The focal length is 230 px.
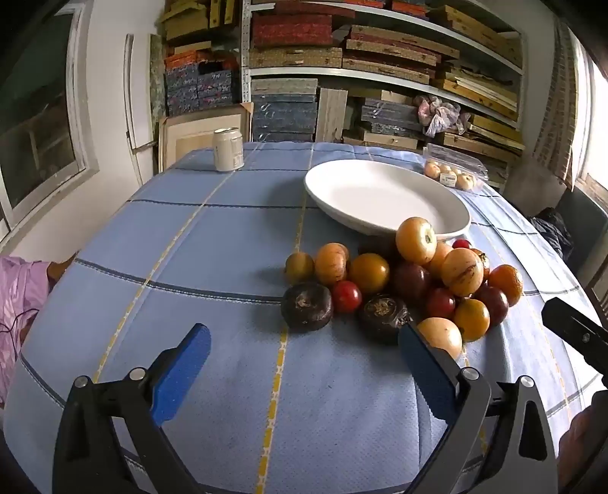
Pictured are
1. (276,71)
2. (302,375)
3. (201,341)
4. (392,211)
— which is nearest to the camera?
(201,341)

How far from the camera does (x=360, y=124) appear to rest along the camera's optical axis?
127.2 centimetres

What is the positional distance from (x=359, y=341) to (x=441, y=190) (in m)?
0.330

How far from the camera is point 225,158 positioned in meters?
0.429

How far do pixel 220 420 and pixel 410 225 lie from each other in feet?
0.717

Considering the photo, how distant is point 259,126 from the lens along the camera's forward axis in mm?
1267

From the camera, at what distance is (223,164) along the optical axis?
1.430 ft

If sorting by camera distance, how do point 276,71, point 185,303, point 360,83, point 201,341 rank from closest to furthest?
1. point 201,341
2. point 185,303
3. point 276,71
4. point 360,83

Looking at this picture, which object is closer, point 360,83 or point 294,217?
point 294,217

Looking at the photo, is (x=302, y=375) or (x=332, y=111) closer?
(x=302, y=375)

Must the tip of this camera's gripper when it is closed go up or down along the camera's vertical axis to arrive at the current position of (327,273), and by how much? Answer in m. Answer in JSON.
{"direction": "up", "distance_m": 0.022}

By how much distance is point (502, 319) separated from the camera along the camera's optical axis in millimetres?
161

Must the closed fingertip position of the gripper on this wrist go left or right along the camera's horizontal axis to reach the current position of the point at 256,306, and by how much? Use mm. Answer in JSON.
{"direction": "left", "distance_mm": 43}

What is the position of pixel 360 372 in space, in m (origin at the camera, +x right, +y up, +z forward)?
(0.040, -0.084, 0.155)

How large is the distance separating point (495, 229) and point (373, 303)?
336 mm

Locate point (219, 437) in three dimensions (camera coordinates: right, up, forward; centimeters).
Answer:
(-5.6, -11.6, 11.1)

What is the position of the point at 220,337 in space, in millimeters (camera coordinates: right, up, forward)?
(-69, -64, 173)

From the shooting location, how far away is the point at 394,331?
0.533ft

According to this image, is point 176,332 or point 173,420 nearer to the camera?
point 173,420

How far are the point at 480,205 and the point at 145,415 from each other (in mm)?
582

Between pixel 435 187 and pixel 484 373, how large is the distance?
0.332m

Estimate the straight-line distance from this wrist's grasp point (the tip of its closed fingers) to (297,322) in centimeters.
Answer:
4.4

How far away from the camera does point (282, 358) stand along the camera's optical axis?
0.535ft

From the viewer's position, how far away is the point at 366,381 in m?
0.149

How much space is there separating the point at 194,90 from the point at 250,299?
5.331 feet

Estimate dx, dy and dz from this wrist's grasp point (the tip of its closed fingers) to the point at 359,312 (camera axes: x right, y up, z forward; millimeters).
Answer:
(44, -8, 50)

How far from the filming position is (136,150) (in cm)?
106.2
